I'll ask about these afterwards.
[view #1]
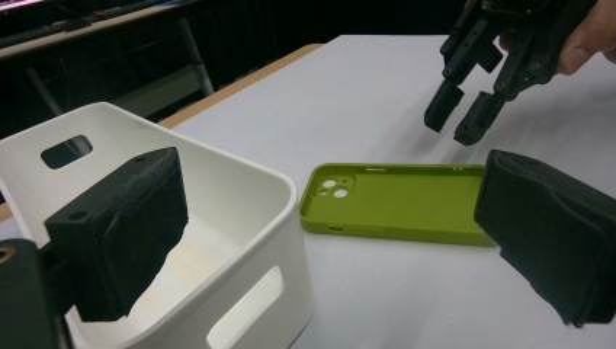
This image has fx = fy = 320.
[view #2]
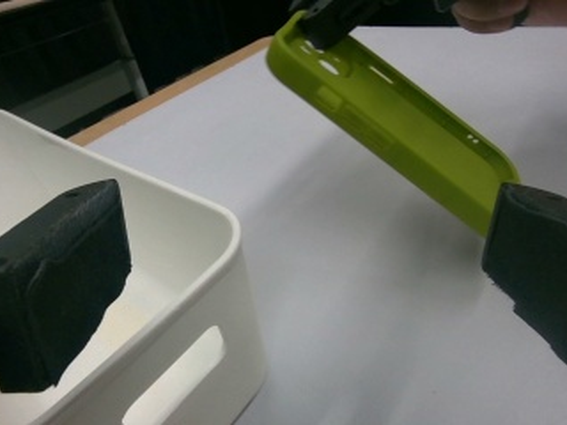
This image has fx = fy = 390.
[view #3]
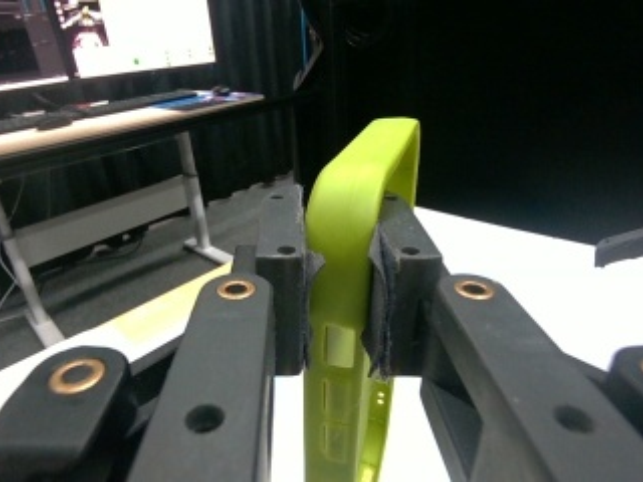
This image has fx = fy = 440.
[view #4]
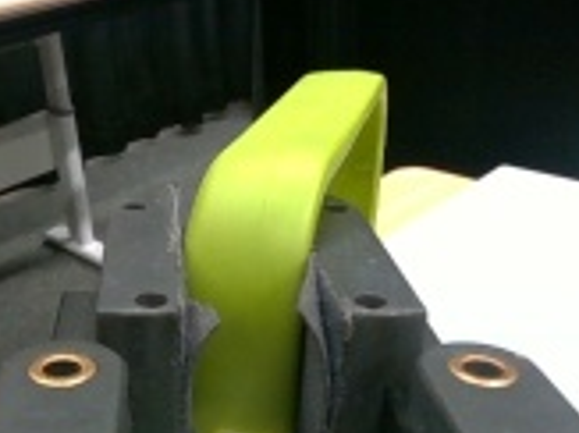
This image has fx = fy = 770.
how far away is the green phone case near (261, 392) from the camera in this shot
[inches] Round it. 4 inches
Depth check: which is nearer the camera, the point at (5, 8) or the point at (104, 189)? the point at (5, 8)
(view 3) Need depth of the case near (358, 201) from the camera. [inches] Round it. 4 inches
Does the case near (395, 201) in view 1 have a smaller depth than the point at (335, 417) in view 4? no
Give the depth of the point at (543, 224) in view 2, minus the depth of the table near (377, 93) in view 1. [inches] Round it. -14 inches
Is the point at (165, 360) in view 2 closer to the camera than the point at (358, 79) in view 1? yes
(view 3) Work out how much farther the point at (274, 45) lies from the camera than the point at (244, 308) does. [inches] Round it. 98 inches
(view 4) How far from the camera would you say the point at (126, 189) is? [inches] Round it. 93 inches
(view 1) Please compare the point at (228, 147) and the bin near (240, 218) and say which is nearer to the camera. the bin near (240, 218)
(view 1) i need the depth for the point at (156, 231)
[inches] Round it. 3 inches
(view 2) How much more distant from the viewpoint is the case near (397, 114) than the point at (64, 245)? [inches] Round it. 6 inches
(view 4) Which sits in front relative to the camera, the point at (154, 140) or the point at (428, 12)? the point at (428, 12)
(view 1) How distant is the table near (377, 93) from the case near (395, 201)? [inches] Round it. 9 inches
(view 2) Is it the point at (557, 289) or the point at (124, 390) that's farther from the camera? the point at (124, 390)
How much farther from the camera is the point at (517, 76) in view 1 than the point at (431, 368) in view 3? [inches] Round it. 5 inches
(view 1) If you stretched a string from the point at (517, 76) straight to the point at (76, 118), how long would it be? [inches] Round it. 15 inches
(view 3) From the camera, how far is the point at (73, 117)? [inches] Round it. 54 inches
